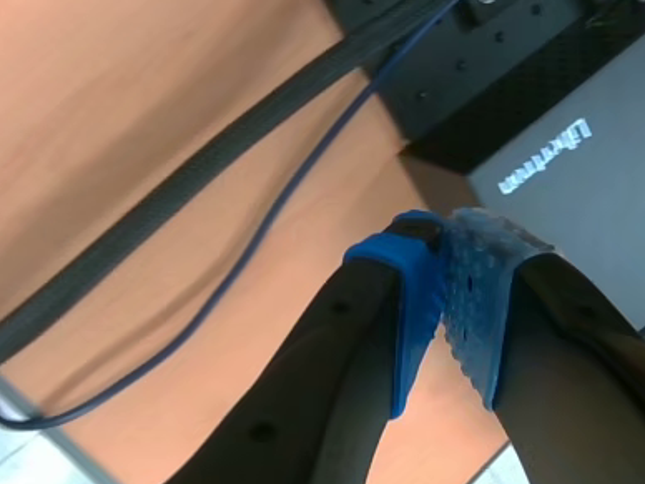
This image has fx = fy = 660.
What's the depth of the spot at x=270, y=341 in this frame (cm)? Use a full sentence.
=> The range from the camera to the spot at x=270, y=341 is 37.4 centimetres.
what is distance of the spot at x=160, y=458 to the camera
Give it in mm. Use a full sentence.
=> The spot at x=160, y=458 sits 370 millimetres from the camera.
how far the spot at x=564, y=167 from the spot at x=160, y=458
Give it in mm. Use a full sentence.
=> The distance separating the spot at x=564, y=167 and the spot at x=160, y=458 is roughly 266 millimetres.
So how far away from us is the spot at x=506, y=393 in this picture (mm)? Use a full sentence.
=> The depth of the spot at x=506, y=393 is 109 millimetres.
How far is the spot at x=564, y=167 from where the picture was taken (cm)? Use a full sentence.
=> In camera coordinates, the spot at x=564, y=167 has a depth of 31.8 centimetres.
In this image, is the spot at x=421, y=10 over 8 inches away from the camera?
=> Yes.
